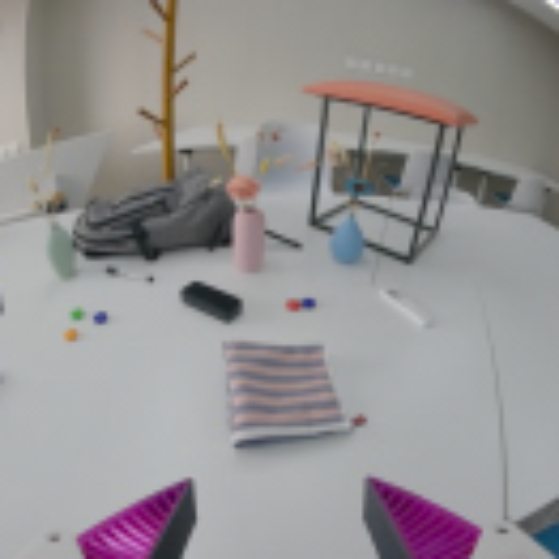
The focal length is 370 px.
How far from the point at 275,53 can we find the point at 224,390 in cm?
273.5

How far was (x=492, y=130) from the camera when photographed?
2995 mm

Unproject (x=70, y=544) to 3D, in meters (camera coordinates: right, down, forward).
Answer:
(-0.064, 0.075, 0.077)

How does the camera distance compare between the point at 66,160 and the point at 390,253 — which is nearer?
the point at 390,253

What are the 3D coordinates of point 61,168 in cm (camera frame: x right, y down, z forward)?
(-105.4, -59.3, 155.4)

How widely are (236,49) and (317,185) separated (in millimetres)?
2066

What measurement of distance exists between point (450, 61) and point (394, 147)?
111.2cm

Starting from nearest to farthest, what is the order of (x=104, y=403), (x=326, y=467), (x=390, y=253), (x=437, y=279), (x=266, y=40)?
(x=326, y=467)
(x=104, y=403)
(x=437, y=279)
(x=390, y=253)
(x=266, y=40)

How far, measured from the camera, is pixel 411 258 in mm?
1005

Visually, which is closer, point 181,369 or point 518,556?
point 518,556

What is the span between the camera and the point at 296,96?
8.910 ft

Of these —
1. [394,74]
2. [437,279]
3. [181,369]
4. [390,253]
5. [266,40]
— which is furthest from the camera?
[394,74]

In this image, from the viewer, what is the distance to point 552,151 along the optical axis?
3.154 metres

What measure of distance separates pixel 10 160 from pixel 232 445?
5.818 ft

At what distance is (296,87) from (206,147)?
95.7 cm

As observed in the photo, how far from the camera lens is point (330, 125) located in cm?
289.1

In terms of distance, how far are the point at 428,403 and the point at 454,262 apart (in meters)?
0.624

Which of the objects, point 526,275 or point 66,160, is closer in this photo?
point 526,275

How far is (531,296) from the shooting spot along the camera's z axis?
949 mm

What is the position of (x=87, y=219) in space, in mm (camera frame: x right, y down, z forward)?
(-520, -183, 921)

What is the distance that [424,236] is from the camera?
1205 mm

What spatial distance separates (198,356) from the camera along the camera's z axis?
2.129 ft

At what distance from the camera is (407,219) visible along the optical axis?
127.0 cm
